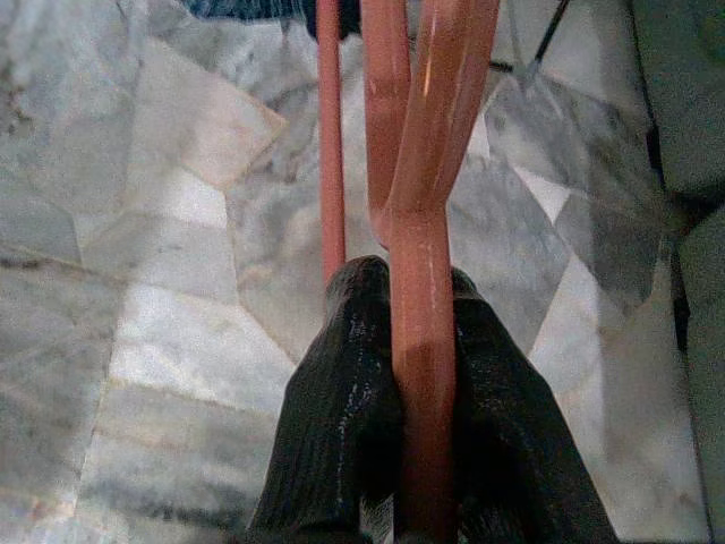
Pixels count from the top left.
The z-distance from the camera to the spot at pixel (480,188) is 0.942m.
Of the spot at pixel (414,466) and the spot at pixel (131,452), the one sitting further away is the spot at pixel (131,452).
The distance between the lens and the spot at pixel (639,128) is 1.106m.
